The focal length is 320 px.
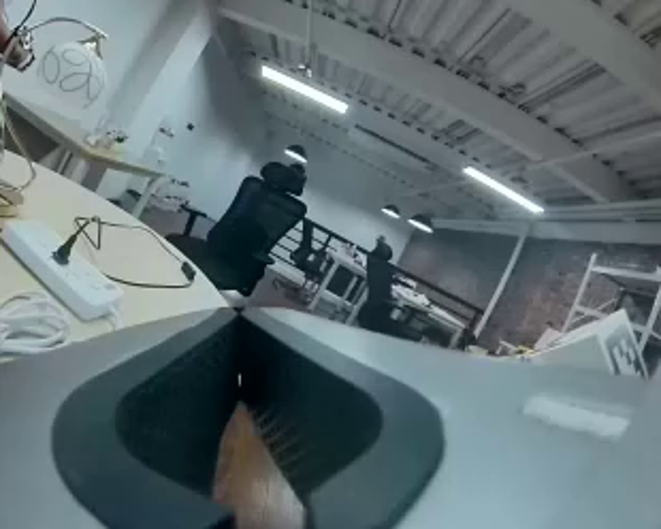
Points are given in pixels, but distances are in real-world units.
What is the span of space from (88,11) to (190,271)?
7.349 feet

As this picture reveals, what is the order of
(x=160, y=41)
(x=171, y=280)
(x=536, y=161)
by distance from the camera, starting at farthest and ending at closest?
(x=536, y=161) → (x=160, y=41) → (x=171, y=280)

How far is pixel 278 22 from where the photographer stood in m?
2.570

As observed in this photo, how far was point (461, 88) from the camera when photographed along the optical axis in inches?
112.22

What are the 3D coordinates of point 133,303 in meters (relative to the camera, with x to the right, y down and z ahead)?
(-0.316, 0.083, 0.485)

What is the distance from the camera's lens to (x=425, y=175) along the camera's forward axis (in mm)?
5111

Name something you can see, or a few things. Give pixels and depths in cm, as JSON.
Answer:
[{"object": "strip", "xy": [62, 265], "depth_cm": 37.6}]

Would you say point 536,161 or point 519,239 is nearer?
point 536,161

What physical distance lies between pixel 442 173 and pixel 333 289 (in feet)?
8.224

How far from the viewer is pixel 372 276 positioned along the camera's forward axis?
3.226 meters

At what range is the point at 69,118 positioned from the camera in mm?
1786

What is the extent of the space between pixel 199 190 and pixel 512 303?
513.7 cm

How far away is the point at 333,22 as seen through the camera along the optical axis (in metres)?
2.609

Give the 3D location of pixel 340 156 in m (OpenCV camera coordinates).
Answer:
(0.195, -1.675, 4.982)

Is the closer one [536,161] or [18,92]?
[18,92]

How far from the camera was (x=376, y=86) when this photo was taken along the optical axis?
12.391 ft

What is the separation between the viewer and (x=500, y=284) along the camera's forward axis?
16.729 feet

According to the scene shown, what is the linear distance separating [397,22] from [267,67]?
1579 millimetres
